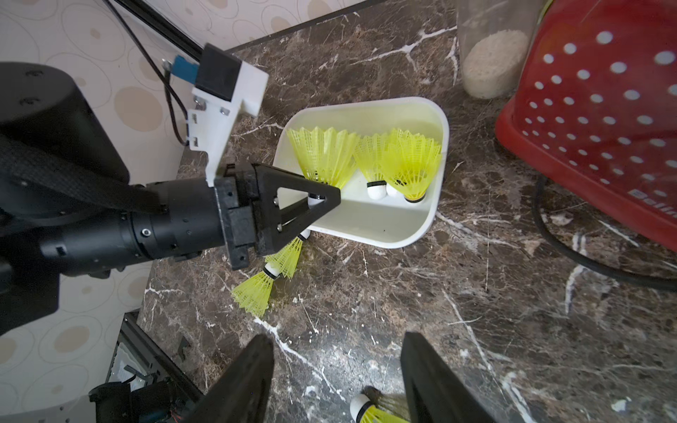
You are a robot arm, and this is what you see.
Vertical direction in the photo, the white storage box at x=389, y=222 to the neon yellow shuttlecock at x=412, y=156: up.
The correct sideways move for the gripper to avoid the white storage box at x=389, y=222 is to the left.
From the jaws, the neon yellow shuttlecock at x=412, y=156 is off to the right as seen in the photo.
